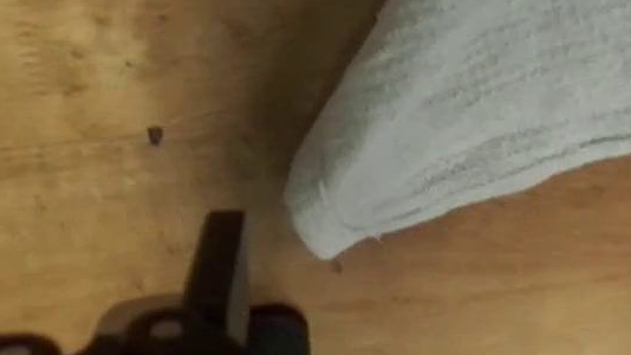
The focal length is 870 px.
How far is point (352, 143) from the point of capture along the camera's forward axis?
0.840 ft

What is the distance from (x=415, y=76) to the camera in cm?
24.8

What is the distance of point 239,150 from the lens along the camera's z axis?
0.275m

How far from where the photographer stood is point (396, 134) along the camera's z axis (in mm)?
259

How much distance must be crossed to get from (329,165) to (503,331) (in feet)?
0.342

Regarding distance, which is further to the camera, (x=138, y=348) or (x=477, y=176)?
(x=477, y=176)

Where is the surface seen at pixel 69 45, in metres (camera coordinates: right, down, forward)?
(-0.073, -0.039, 0.255)

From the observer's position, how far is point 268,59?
0.858 ft

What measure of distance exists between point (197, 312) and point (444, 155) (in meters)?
0.162

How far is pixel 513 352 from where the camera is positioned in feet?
1.053

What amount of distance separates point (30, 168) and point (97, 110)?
0.097 feet

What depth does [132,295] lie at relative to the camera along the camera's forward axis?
29.6 cm

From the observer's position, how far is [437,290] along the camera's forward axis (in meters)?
0.306

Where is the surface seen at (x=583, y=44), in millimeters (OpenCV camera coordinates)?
(81, -40, 260)

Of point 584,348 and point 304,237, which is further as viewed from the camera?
point 584,348

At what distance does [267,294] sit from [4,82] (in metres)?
0.111

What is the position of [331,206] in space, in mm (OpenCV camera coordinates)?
(5, 9, 264)

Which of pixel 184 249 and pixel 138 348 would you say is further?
pixel 184 249

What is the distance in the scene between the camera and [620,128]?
0.276 meters

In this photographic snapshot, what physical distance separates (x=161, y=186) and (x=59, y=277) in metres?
0.048

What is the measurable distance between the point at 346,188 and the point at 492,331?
0.301 feet

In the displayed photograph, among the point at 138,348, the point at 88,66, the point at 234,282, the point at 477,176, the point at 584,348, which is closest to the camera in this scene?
the point at 138,348

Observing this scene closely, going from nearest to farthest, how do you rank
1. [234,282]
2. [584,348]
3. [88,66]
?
[234,282] < [88,66] < [584,348]
